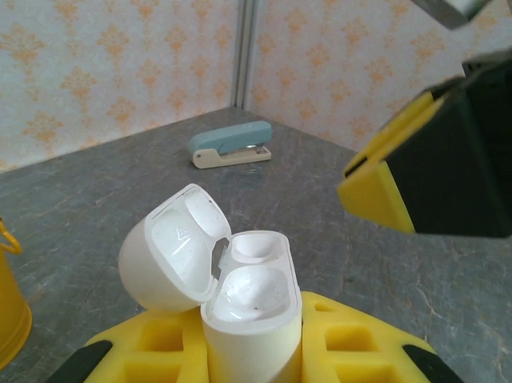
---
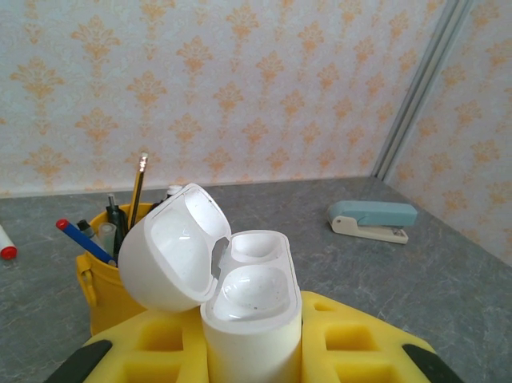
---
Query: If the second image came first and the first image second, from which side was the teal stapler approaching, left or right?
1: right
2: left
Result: 1
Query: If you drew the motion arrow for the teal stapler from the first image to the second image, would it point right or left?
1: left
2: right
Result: 2
